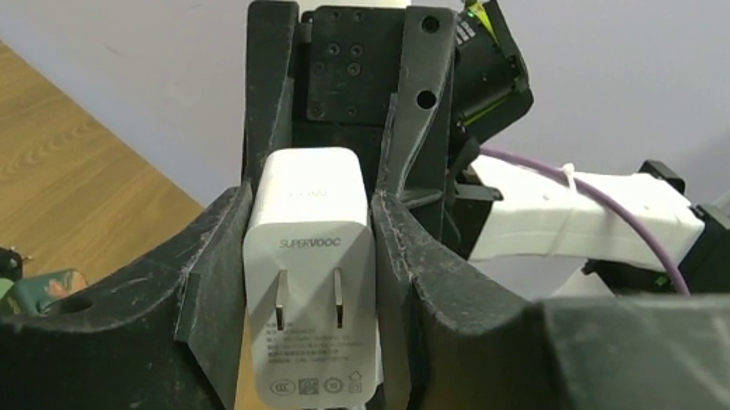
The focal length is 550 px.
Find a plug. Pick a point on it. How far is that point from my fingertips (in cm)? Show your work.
Where the fingertips would meet: at (313, 200), depth ≈ 14.9 cm
Plug: at (310, 301), depth ≈ 13.0 cm
Ahead = object depth - fingertip depth = 13.0 - 14.9 = -1.9 cm
Right of the fingertips ≈ 0.0 cm
Down from the fingertips ≈ 2.2 cm
Total distance = √(ahead² + right² + down²) = √((-1.9)² + 0.0² + 2.2²) = 2.9 cm
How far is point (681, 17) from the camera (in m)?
0.67
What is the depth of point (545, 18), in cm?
69.1
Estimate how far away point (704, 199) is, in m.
0.75
